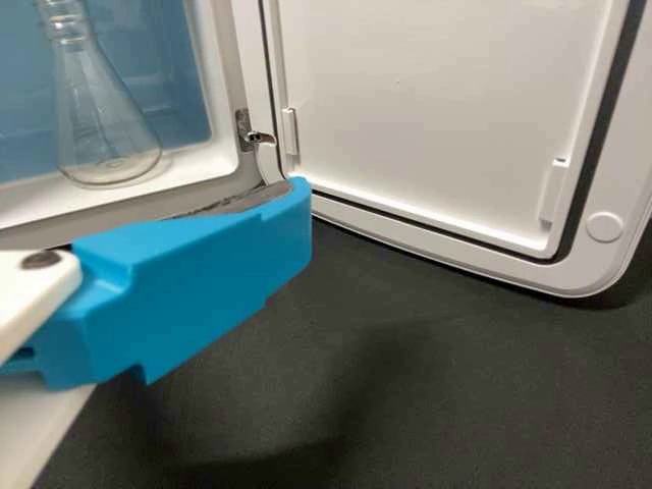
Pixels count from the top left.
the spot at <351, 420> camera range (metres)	0.21
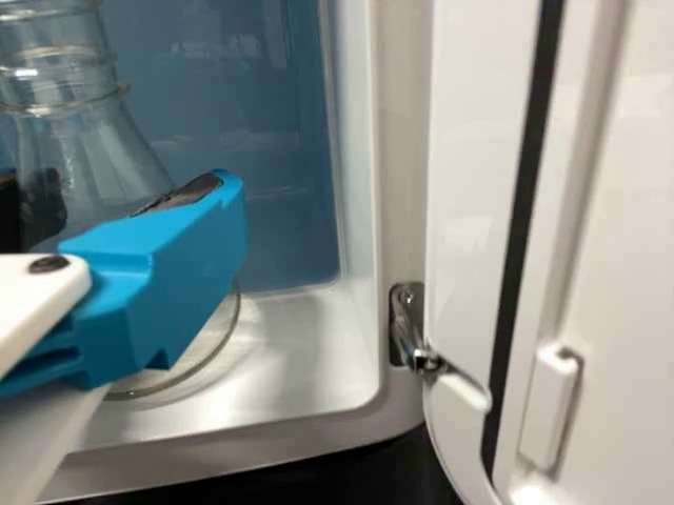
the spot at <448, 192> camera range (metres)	0.12
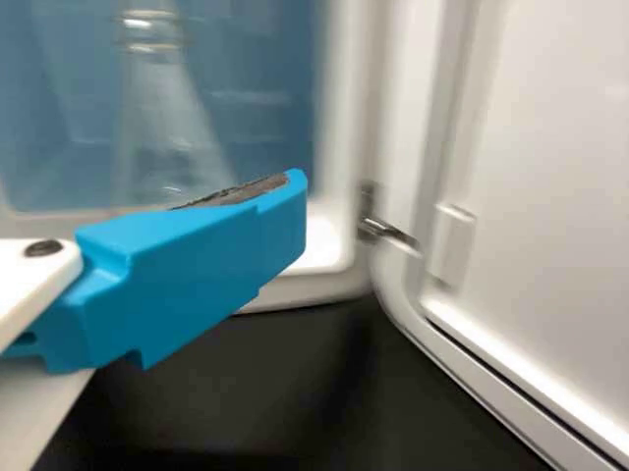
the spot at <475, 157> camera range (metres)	0.16
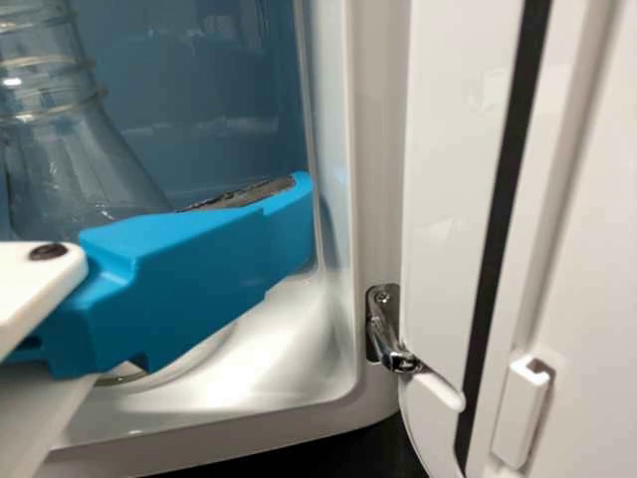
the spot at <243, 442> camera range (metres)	0.17
